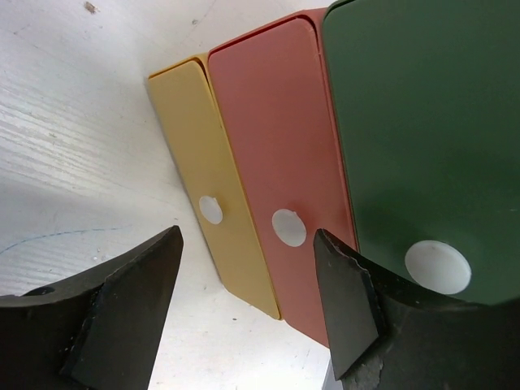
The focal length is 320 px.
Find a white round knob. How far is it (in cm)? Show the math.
Pixel: (289, 228)
Edges: (276, 211), (302, 244)
Size in pixels = sqrt((302 - 276)^2 + (244 - 211)^2) = 42 px
Actual size ≈ 2.2 cm
Depth = focal length * actual size / size in pixels = 320 * 2.2 / 42 = 16.8 cm
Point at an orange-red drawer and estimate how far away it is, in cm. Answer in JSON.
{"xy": [268, 123], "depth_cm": 14.9}
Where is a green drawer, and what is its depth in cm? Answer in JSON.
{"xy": [422, 123], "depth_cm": 9.8}
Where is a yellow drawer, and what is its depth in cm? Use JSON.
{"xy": [191, 138], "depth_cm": 20.4}
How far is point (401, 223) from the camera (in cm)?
11.9
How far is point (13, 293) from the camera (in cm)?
18.2
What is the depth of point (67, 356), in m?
0.064
